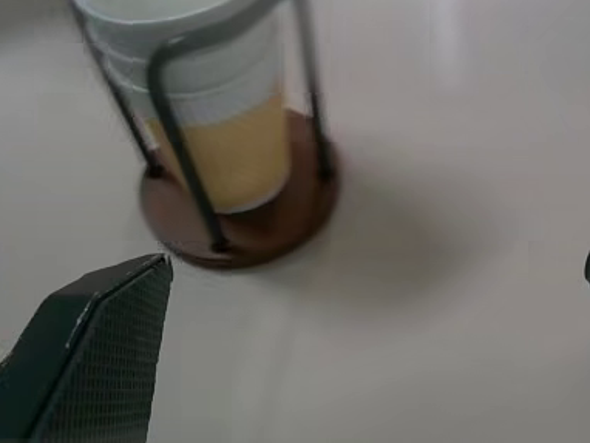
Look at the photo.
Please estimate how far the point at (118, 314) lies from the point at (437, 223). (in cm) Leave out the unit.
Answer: 21.1
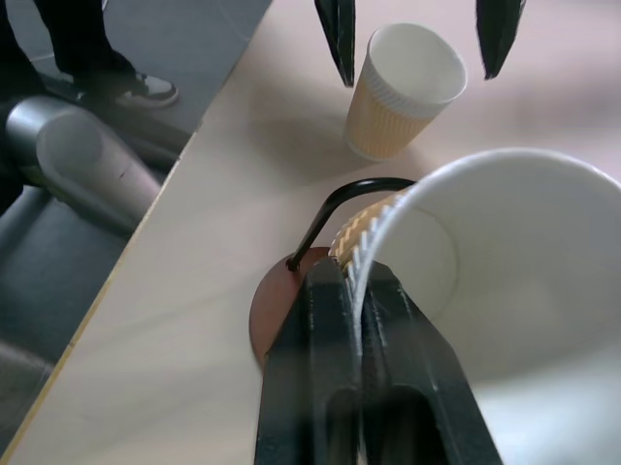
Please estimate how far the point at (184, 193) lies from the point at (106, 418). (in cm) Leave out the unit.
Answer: 14.8
